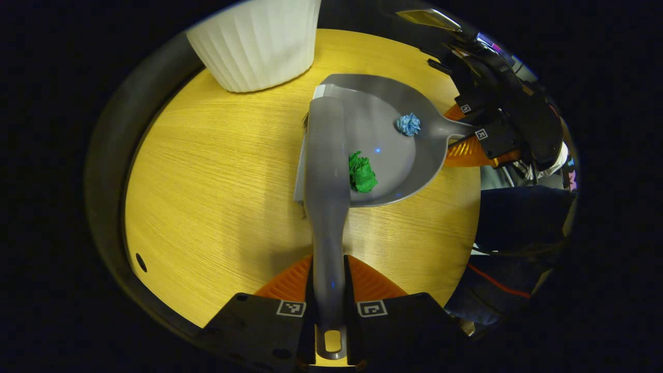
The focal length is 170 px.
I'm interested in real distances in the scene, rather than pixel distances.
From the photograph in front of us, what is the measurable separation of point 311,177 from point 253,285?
0.163 metres

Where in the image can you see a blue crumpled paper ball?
(409, 124)

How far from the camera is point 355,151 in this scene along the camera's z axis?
0.184 m

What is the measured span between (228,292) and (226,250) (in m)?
0.071

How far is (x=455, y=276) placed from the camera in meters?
0.161

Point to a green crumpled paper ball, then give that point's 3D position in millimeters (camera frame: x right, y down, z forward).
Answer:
(361,173), at (29, -18, 158)

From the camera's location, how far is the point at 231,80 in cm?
15.8

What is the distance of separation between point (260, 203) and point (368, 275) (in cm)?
13.7

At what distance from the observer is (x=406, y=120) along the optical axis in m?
0.178

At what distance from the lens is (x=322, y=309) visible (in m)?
0.077

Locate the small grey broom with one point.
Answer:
(326, 176)

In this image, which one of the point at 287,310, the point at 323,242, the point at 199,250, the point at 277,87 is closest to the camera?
the point at 287,310

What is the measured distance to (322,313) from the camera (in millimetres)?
75

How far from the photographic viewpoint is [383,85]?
0.593 feet

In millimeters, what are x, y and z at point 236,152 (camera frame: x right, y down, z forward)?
(-123, -55, 184)

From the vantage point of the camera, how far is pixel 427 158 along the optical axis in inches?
6.43

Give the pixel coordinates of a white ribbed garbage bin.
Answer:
[257,41]

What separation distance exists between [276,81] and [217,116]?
0.115 metres

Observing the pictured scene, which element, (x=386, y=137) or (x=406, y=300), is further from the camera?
(x=386, y=137)

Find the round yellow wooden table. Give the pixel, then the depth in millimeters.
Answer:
(217, 182), 173 millimeters

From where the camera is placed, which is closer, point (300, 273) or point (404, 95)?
point (300, 273)

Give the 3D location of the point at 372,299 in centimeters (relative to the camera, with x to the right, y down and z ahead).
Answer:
(2.3, 7.1, 7.3)

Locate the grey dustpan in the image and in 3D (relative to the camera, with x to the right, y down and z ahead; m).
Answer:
[378,129], at (0.059, -0.086, 0.192)
